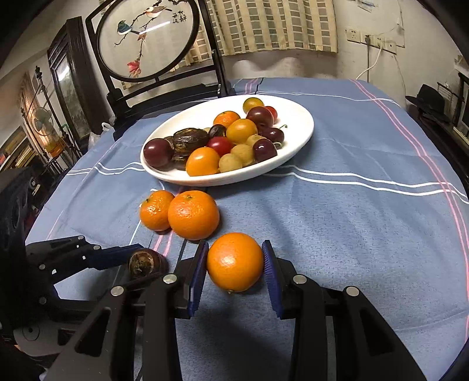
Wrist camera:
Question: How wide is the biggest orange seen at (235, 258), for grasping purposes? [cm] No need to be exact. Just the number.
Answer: 3

